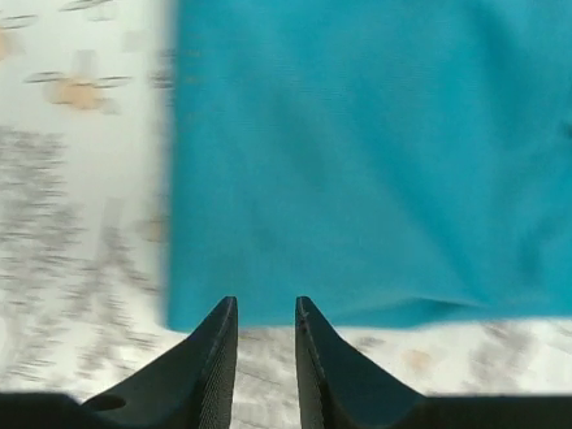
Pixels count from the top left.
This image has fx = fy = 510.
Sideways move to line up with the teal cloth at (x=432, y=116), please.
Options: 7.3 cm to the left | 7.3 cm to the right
7.3 cm to the right

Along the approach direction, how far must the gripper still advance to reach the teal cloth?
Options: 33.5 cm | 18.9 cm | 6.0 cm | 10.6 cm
10.6 cm

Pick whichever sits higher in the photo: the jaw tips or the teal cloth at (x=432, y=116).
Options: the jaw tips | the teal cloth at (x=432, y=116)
the teal cloth at (x=432, y=116)

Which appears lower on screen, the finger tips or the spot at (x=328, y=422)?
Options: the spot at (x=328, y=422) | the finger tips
the spot at (x=328, y=422)

